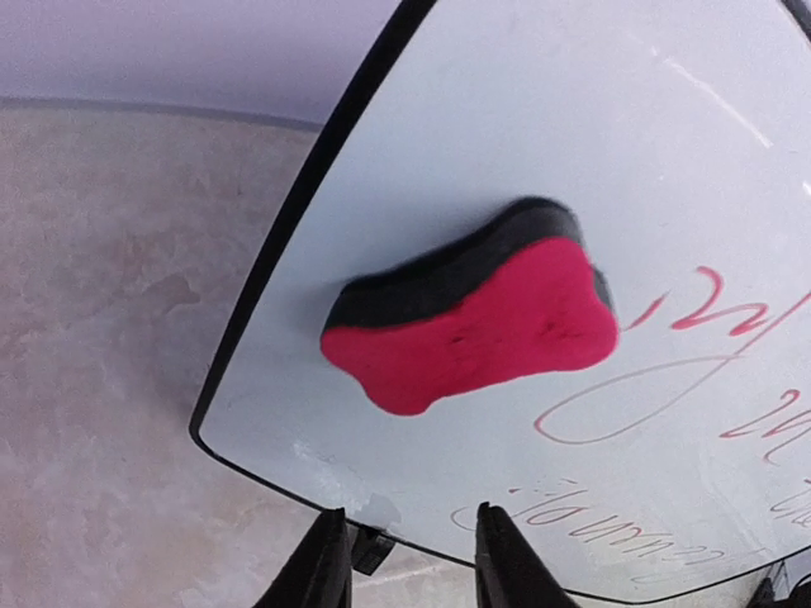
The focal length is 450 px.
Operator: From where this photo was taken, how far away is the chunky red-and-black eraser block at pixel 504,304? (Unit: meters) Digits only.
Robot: 0.09
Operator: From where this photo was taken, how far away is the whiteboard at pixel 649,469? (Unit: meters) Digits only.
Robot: 0.16
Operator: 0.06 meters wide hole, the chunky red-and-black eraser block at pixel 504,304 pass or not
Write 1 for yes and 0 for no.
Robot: 1
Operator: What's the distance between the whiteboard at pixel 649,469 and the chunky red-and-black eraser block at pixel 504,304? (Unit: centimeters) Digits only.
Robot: 12
